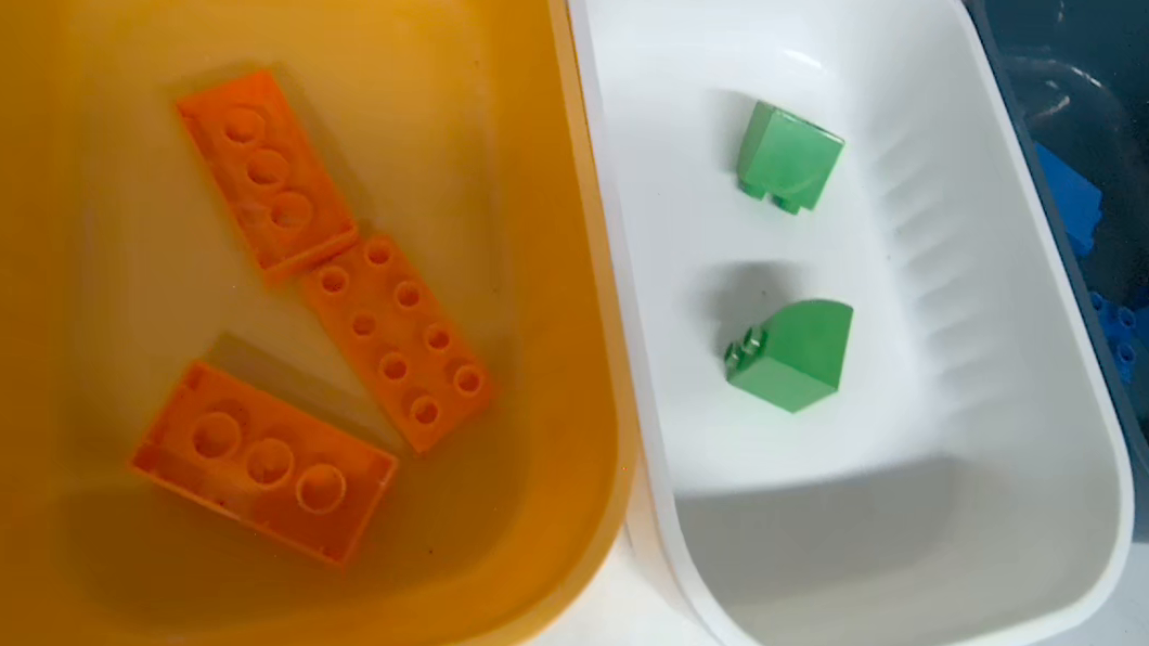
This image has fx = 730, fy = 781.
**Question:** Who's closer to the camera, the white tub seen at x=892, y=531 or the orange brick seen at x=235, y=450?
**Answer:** orange brick

